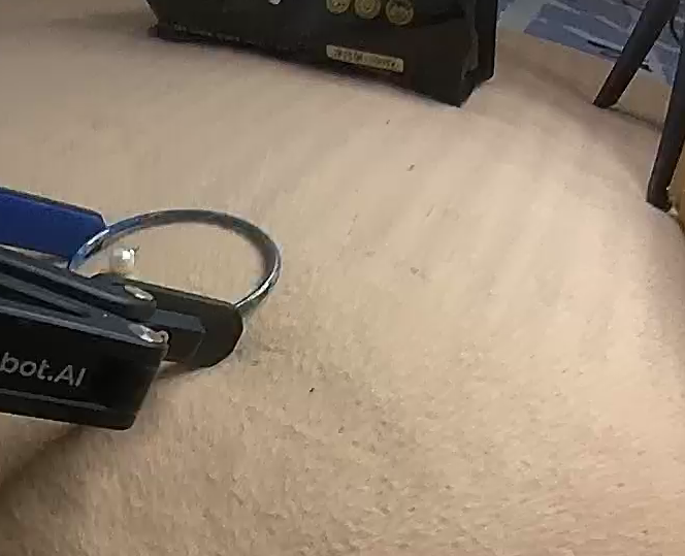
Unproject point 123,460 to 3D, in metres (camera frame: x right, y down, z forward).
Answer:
(-0.054, 0.044, 0.145)

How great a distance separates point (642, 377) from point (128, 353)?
16.2 centimetres

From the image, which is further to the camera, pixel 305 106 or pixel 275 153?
pixel 305 106

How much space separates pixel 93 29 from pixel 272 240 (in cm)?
32.8

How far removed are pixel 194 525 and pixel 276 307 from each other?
0.078 m

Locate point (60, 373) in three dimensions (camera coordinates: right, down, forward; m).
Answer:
(-0.046, 0.015, 0.097)

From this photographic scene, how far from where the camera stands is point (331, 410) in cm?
16.5

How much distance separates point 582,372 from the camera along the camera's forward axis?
0.188 m

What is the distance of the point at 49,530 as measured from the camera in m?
0.126

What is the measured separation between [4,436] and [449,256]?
0.158 metres

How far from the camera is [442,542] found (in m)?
0.137

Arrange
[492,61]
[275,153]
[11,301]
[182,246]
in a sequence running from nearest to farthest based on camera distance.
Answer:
1. [11,301]
2. [182,246]
3. [275,153]
4. [492,61]

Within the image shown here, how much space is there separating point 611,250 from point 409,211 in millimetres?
86

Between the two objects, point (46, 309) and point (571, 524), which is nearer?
point (46, 309)

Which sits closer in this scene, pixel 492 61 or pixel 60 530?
pixel 60 530

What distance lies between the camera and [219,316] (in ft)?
0.554

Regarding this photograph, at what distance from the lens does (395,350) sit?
0.606 feet

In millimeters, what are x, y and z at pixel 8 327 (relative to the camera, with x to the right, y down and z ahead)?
(-51, 6, 88)

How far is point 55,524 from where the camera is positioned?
128 millimetres

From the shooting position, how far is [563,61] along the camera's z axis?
46.7 cm

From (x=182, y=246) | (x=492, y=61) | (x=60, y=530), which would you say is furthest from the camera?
(x=492, y=61)

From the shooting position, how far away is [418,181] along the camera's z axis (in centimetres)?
26.8

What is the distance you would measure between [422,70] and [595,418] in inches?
9.35
